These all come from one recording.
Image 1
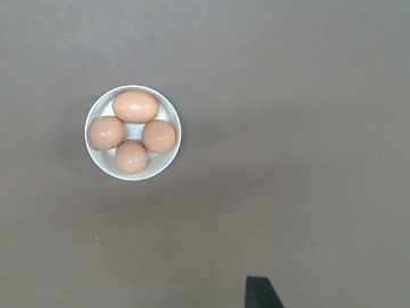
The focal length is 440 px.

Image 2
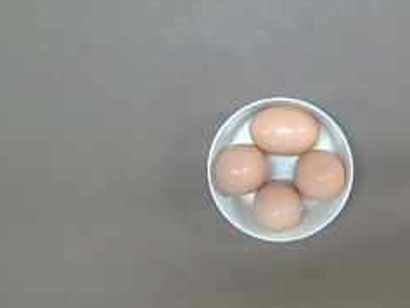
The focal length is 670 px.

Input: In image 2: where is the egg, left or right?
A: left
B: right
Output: B: right
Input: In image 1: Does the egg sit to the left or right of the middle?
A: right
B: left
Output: B: left
